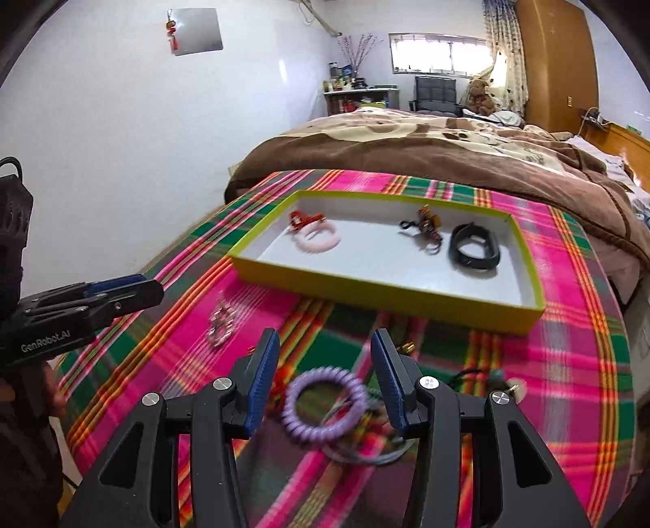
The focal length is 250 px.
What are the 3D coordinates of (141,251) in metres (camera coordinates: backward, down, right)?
(-1.123, -0.119, -1.014)

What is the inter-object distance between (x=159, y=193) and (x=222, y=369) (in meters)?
1.388

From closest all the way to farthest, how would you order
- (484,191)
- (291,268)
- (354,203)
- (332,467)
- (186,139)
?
(332,467) < (291,268) < (354,203) < (484,191) < (186,139)

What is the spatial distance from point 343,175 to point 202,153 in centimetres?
131.4

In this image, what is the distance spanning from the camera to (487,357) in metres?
0.145

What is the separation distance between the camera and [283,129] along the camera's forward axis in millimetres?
1882

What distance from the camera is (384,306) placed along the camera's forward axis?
18.7 centimetres

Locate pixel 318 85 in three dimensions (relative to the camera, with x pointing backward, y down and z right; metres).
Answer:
(-2.104, -1.978, -0.049)

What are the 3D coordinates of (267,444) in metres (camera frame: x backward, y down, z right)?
(-0.126, 0.107, -0.034)

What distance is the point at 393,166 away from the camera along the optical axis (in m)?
0.673

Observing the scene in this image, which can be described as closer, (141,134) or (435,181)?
(435,181)

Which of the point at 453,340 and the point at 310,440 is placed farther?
the point at 453,340

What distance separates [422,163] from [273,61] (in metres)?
1.826

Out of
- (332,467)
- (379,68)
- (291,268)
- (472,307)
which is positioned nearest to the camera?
(332,467)

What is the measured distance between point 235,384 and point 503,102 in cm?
305.3

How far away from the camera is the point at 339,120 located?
1038mm

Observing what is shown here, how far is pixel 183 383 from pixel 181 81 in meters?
1.639

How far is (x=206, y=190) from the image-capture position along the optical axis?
4.693 ft

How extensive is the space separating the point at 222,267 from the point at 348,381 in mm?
197

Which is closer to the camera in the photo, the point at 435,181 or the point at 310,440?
the point at 310,440

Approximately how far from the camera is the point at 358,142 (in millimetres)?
773

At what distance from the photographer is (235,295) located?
0.235 m

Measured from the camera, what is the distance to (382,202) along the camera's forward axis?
0.949ft
